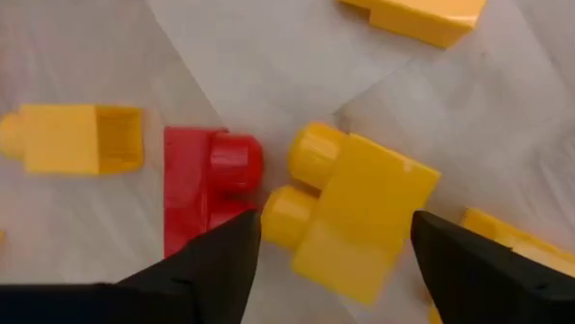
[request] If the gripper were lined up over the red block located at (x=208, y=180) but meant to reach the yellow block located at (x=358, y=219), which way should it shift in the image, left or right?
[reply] Right.
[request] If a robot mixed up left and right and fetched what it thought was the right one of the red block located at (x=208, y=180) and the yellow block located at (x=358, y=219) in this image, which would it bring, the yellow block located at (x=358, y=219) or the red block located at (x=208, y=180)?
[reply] The red block.
